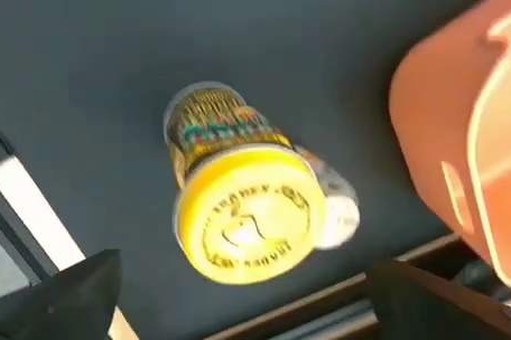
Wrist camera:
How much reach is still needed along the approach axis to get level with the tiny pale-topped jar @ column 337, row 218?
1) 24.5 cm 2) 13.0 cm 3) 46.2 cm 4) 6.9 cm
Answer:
4
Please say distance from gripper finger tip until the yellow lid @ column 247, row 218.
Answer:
1.5 cm
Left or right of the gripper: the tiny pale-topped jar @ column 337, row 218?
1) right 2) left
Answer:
1
